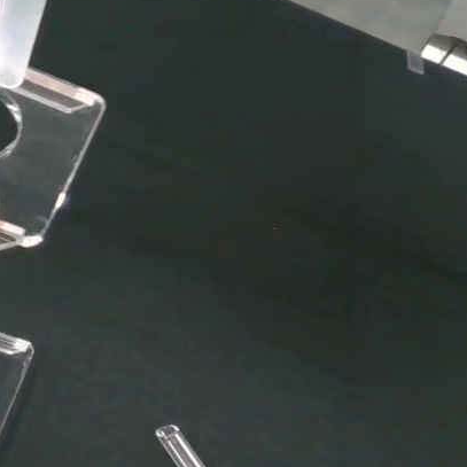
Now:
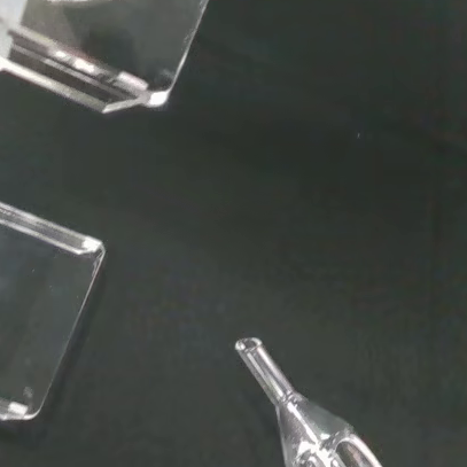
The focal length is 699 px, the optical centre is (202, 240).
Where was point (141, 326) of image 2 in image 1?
[68, 419]
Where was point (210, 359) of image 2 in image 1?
[133, 447]
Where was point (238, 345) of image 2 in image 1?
[158, 433]
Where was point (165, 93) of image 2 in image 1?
[39, 236]
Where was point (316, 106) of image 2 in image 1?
[234, 205]
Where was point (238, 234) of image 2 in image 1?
[160, 327]
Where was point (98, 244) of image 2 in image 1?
[28, 345]
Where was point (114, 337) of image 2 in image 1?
[41, 431]
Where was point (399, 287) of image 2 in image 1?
[312, 368]
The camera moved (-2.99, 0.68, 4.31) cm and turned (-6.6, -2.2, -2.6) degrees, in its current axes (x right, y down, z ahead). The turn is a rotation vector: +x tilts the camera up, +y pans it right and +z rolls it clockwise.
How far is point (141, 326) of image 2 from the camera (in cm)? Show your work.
In image 1: (68, 419)
Lens distortion: small
Without the rotation = (68, 419) rotated by (6.6, 2.2, 2.6) degrees = (92, 329)
Disparity in x = 92 - 141 = -49 px
Pixels from centre = 92 - 202 = -110 px
Depth = (focal length * move right - pixels from centre * move ahead) / disparity = (699 * (-2.99) - (-110) * 4.31) / (-49) = (-2090.01 - (-474.1)) / (-49) = -1615.91 / (-49) = 33.0 cm
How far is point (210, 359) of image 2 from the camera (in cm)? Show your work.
In image 1: (133, 447)
Lens distortion: small
Without the rotation = (133, 447) rotated by (6.6, 2.2, 2.6) degrees = (154, 359)
Disparity in x = 154 - 210 = -56 px
Pixels from centre = 154 - 202 = -48 px
Depth = (focal length * move right - pixels from centre * move ahead) / disparity = (699 * (-2.99) - (-48) * 4.31) / (-56) = (-2090.01 - (-206.88)) / (-56) = -1883.13 / (-56) = 33.6 cm
